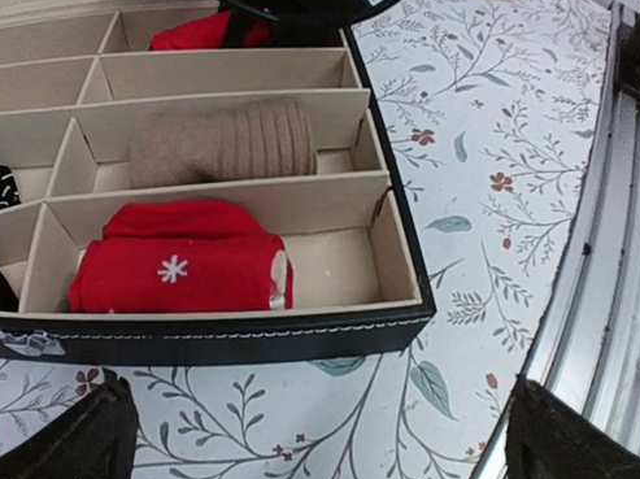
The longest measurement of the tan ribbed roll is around 8.5 cm.
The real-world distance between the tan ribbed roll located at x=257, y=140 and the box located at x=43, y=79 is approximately 17.4 cm.
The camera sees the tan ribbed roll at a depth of 20.1 cm.
